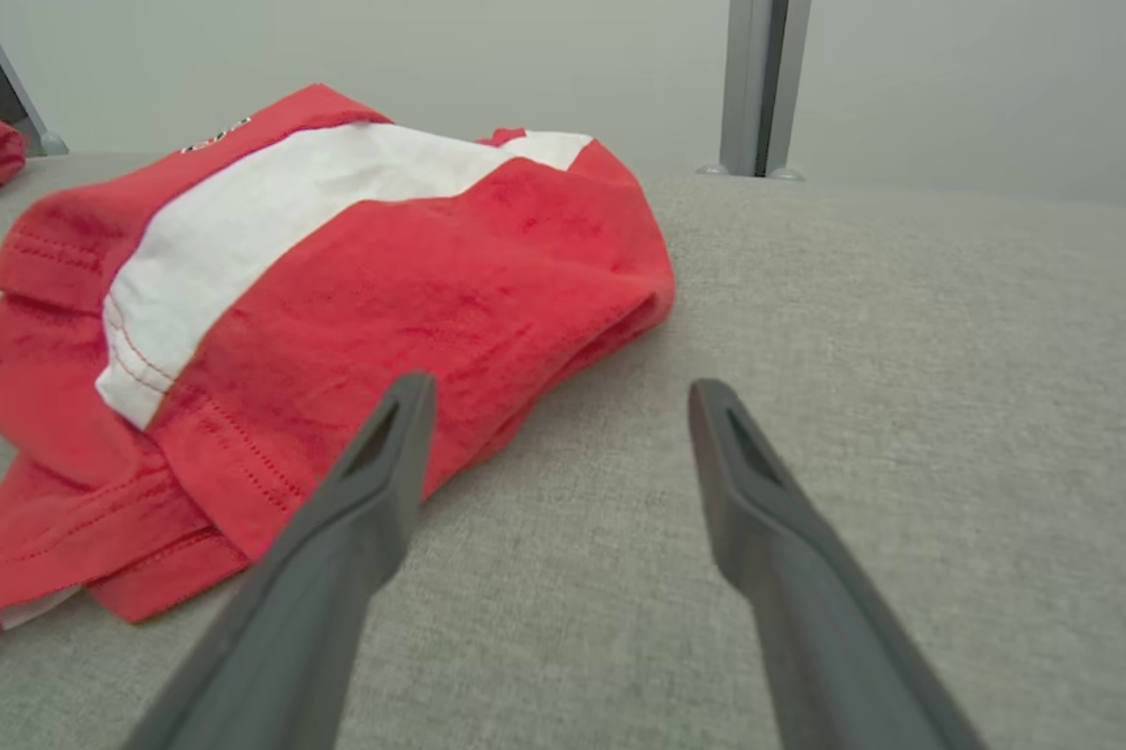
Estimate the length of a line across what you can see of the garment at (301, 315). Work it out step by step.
Physical size ≈ 21.4 cm
Opposite edges: (14, 443), (626, 171)
Apparent size = √((626 - 14)² + (443 - 171)²) = 670 px
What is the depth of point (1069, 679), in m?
0.13
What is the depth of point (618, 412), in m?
0.20
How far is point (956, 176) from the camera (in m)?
0.56
